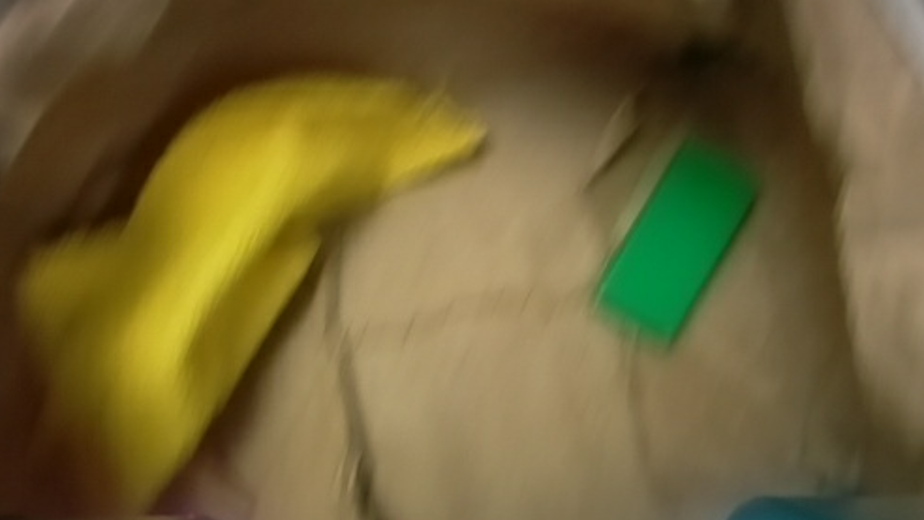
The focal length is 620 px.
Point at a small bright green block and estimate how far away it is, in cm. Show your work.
Position in the image: (663, 265)
Opposite edges: (629, 321), (728, 155)
Size in pixels = √((728 - 629)² + (321 - 155)²) = 193 px
Physical size ≈ 6.8 cm
Distance = focal length · physical size / size in pixels = 620 · 6.8 / 193 = 21.8 cm
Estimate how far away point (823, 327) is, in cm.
21.7
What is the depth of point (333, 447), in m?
0.227
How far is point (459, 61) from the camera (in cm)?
21.6
